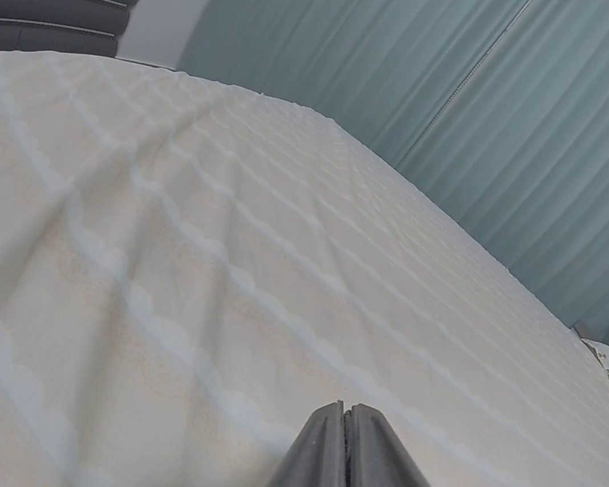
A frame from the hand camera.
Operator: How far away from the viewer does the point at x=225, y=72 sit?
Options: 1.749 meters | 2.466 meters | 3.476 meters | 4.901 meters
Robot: 1.749 meters
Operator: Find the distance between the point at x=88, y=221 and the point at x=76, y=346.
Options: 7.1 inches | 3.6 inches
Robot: 3.6 inches
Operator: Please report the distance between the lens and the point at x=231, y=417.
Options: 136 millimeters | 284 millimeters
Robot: 136 millimeters
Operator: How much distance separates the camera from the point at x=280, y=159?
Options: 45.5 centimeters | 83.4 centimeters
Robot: 45.5 centimeters
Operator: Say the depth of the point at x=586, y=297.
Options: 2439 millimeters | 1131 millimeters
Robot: 1131 millimeters
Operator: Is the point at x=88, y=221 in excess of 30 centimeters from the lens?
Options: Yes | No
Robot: No
